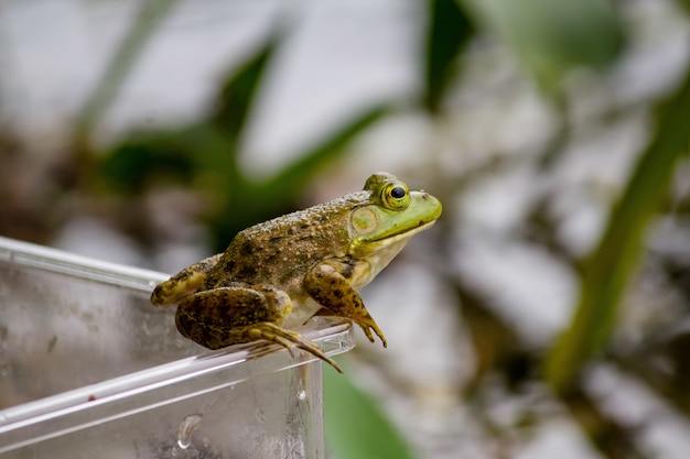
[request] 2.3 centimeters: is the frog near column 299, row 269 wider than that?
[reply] Yes.
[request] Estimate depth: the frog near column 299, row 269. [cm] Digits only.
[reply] 32.5
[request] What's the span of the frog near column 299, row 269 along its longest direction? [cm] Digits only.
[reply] 7.0
